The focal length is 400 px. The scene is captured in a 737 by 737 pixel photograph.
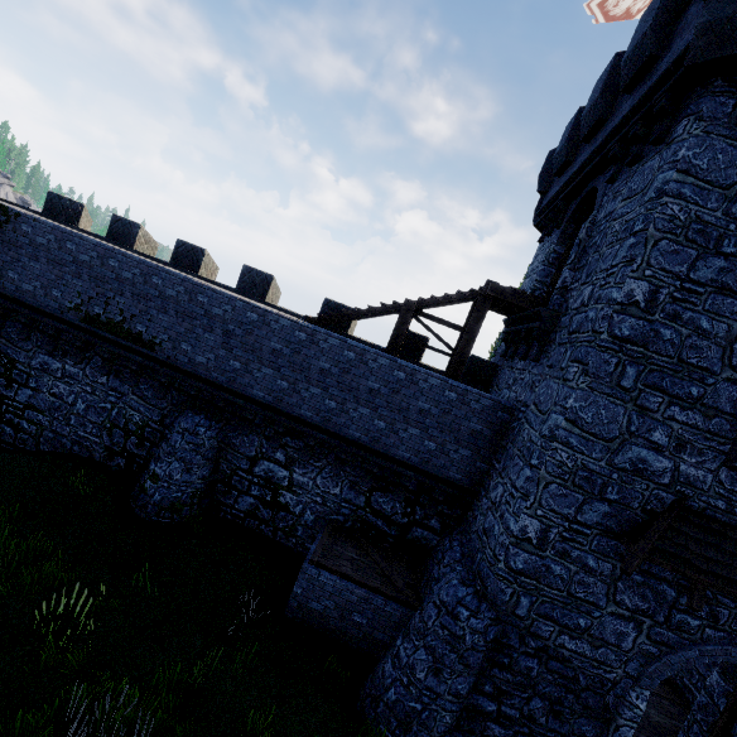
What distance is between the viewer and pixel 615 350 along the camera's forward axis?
7590 millimetres

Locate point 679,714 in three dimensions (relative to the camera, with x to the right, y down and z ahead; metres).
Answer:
(8.60, 9.58, 11.12)

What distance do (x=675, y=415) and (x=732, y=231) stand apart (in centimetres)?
344

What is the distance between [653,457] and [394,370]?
20.0 feet

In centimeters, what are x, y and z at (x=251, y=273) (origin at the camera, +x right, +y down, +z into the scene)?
(-462, -376, 1600)

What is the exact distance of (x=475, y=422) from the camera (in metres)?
11.0

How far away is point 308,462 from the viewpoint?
40.0ft

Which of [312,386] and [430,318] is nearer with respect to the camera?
[312,386]

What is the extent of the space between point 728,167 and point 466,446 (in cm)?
785

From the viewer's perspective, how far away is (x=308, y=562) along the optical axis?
9.90m

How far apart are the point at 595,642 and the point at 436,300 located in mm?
8786

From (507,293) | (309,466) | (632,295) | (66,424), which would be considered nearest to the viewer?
(632,295)

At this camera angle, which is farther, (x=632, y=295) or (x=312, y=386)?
(x=312, y=386)

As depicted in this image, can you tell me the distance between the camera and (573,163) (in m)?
13.7

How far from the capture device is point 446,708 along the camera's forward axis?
25.1 ft

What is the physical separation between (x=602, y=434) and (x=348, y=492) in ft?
23.4

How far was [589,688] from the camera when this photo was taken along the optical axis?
792 centimetres

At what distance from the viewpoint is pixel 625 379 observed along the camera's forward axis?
7596 mm

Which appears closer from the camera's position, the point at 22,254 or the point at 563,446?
the point at 563,446

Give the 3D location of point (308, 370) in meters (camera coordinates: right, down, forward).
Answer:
(-1.71, 0.06, 11.52)

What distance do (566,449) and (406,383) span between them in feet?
14.8

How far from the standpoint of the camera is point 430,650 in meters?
7.96

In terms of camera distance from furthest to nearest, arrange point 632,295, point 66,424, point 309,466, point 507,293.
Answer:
point 66,424 > point 309,466 > point 507,293 > point 632,295
